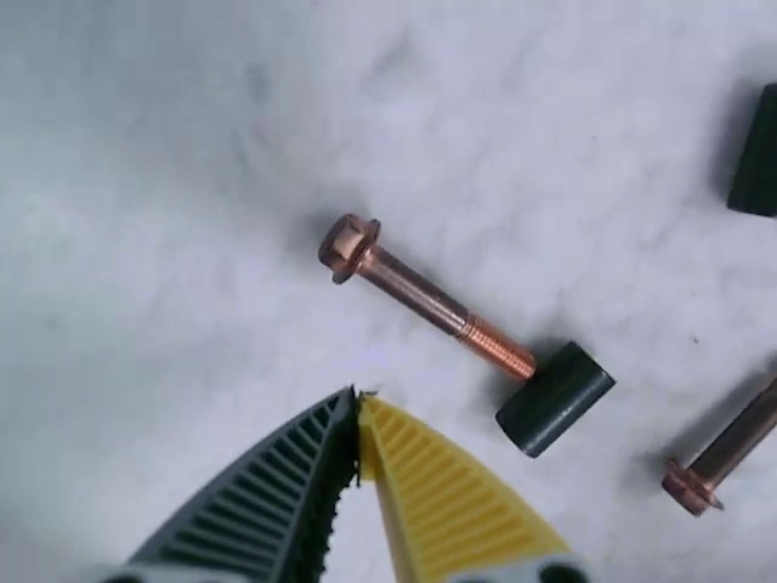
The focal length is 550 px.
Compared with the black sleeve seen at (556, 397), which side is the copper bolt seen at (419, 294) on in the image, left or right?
left
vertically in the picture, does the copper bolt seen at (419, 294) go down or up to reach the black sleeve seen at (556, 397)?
down
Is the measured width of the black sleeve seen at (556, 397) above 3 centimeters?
Nope.
